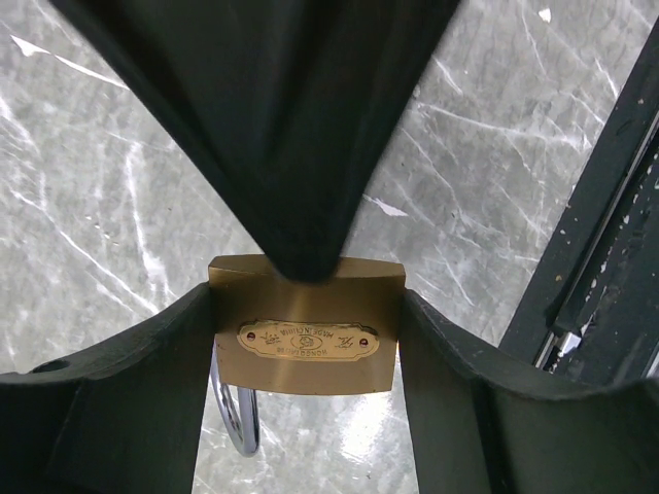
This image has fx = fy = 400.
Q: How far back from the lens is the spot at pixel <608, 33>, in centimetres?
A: 28.6 centimetres.
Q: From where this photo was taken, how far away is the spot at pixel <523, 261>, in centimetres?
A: 29.4 centimetres.
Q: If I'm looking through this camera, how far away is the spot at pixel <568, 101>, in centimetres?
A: 28.8 centimetres.
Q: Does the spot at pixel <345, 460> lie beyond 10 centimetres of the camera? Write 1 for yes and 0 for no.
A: 1
